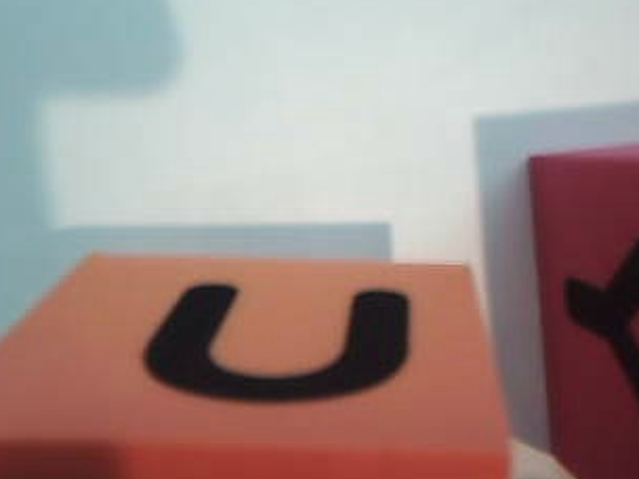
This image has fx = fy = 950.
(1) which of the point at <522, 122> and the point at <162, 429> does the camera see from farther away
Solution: the point at <522, 122>
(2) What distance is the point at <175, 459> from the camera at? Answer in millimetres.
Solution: about 78 mm
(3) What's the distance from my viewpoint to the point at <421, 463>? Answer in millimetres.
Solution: about 78 mm
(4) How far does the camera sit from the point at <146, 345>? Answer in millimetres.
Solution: about 98 mm
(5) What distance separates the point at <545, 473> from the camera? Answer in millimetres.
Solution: about 158 mm
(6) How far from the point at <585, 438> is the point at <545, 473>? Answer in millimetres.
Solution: about 21 mm
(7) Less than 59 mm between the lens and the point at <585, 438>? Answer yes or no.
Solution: no
